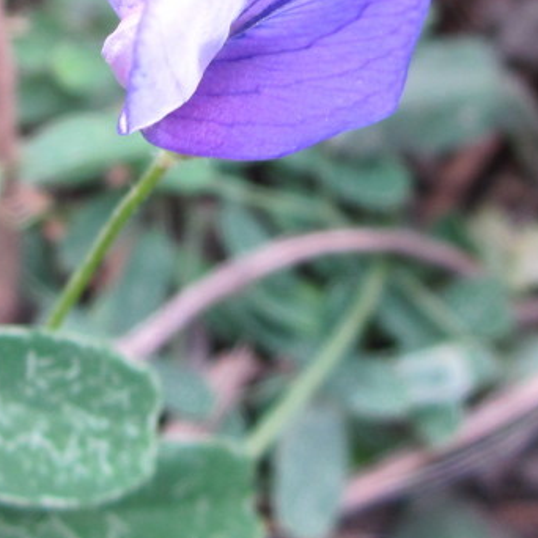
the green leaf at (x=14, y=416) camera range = 146 millimetres
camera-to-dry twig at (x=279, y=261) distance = 193 millimetres
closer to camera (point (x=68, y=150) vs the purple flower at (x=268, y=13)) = The purple flower at (x=268, y=13)
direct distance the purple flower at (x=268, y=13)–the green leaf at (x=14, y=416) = 45 millimetres
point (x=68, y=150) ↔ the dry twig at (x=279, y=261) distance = 30 millimetres
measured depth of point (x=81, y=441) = 144 millimetres
